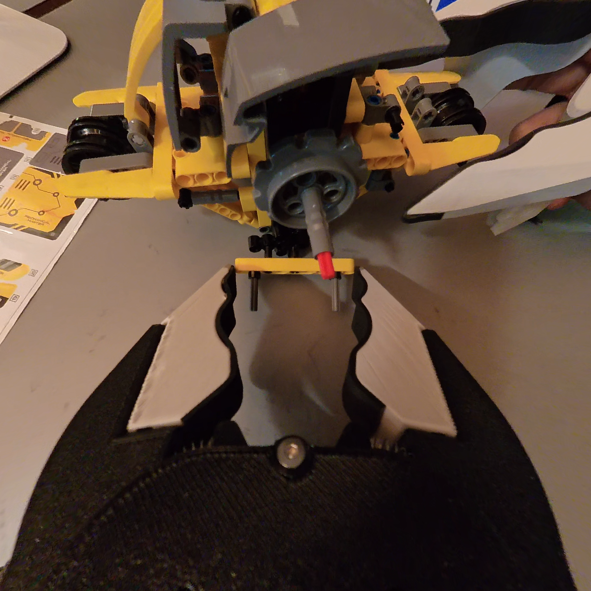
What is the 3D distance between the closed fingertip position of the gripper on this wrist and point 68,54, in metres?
0.306

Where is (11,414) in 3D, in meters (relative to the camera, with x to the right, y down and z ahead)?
(-0.156, 0.065, 0.136)

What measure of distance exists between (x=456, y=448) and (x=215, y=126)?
0.124m

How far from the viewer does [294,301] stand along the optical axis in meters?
0.165

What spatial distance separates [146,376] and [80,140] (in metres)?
0.107

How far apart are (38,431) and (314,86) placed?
0.684ft

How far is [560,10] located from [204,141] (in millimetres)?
162

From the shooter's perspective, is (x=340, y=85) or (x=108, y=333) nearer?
(x=340, y=85)

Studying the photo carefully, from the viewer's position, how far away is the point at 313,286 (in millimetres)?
169

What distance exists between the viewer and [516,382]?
154 millimetres

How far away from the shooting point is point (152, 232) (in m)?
0.176

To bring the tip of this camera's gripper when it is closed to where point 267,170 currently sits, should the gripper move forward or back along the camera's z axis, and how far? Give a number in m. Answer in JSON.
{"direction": "back", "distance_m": 0.076}

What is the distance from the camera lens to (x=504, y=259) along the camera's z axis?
18.2 centimetres

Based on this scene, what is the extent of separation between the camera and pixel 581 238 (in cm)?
19.0

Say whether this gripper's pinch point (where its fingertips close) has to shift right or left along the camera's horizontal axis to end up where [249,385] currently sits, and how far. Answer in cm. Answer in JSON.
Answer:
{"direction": "left", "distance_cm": 2.7}

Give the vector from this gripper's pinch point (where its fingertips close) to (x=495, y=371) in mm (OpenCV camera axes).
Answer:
(126, 62, 3)

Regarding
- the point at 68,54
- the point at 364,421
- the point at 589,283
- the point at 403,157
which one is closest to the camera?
the point at 364,421

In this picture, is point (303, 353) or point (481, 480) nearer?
point (481, 480)

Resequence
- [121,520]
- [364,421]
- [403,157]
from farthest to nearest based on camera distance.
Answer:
[403,157]
[364,421]
[121,520]

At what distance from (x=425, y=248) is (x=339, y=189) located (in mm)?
126

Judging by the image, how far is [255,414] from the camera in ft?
0.466

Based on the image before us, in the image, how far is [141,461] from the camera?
0.177 ft

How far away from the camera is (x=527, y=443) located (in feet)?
0.469

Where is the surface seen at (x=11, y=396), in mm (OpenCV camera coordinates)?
(-159, 57, 139)

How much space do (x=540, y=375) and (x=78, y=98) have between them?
0.298 metres

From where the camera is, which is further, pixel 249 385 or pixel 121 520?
pixel 249 385

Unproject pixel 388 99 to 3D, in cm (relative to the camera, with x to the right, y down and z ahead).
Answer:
(3.8, -8.0, 10.1)
